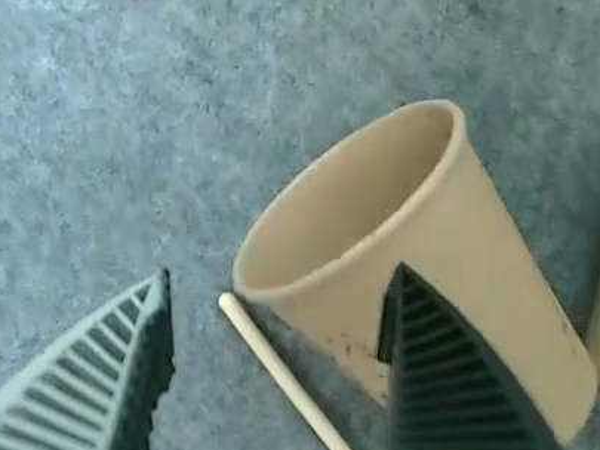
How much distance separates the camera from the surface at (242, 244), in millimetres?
206 mm.
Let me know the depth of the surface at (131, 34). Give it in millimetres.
200 mm.
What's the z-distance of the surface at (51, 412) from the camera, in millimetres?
92 mm.
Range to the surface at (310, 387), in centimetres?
21.8 cm.
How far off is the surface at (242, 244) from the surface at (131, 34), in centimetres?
7.3 cm.
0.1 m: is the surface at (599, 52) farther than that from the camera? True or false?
True.
